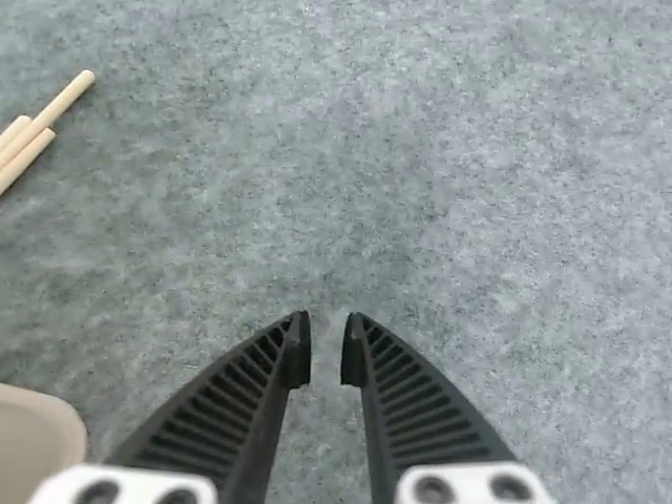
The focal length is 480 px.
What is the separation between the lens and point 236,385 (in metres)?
0.10

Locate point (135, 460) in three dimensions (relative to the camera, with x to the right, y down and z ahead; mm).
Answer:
(-33, 35, 80)

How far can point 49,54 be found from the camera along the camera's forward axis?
0.689ft

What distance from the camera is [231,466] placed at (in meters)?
0.08

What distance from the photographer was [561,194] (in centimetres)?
19.8

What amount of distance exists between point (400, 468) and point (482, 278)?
11.6 centimetres

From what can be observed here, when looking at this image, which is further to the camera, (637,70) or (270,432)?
(637,70)

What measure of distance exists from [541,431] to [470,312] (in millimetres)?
46

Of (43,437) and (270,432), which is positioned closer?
(270,432)

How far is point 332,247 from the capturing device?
18.6 centimetres

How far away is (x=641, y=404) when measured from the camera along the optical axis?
16.9cm

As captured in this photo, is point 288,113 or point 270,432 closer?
point 270,432

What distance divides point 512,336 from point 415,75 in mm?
121

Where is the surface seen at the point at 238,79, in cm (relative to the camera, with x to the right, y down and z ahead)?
(-4.1, -7.4, 21.1)

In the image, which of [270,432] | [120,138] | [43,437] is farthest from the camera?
[120,138]

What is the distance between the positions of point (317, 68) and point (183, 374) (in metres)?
0.14

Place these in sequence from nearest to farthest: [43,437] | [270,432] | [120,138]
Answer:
[270,432] → [43,437] → [120,138]

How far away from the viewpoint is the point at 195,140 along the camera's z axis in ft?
0.65

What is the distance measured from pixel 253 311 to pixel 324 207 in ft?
0.17

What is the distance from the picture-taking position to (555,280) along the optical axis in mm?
185

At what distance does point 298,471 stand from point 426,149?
13.5 centimetres

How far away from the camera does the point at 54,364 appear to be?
0.17 metres

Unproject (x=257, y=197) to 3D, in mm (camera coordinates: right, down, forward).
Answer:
(-30, -20, 191)
